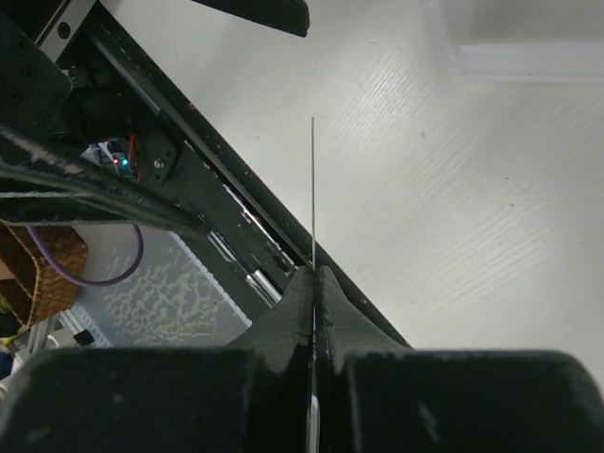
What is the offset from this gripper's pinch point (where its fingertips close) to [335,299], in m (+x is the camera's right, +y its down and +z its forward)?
(0.005, 0.002, -0.041)

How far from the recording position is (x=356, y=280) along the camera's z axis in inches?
15.83

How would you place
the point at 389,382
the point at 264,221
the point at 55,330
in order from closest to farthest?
the point at 389,382 < the point at 264,221 < the point at 55,330

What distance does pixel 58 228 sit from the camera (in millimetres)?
654

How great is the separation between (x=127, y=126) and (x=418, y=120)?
33.9cm

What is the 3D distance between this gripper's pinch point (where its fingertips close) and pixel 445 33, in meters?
0.22

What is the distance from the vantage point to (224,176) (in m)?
0.45

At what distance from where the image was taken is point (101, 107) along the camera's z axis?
0.45m

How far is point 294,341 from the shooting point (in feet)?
0.26

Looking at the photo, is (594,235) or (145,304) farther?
(145,304)

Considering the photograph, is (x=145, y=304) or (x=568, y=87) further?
(x=145, y=304)

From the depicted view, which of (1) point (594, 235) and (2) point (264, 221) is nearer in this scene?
(1) point (594, 235)

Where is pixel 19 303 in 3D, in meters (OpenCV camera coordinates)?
(-0.485, 0.132, 0.714)

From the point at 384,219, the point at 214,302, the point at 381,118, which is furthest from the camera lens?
the point at 214,302

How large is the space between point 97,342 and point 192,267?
0.36 meters

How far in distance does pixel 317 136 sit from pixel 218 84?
0.12 metres

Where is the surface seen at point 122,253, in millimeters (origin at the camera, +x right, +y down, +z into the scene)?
(-265, 40, 612)

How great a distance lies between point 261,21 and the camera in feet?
0.53

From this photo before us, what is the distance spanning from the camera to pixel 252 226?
453 millimetres

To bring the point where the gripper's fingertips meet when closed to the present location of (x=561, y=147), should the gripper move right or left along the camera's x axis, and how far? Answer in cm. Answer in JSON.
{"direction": "right", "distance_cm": 17.1}

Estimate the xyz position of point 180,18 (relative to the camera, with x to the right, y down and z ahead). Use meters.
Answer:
(-0.121, -0.208, 0.412)

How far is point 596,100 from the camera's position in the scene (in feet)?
0.82

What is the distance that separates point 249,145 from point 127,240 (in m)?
0.28

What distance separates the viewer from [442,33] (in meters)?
0.28

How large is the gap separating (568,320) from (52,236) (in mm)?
683

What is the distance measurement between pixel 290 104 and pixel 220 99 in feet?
0.28

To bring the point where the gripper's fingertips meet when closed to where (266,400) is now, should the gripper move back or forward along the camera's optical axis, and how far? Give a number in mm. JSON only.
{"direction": "back", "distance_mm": 103}
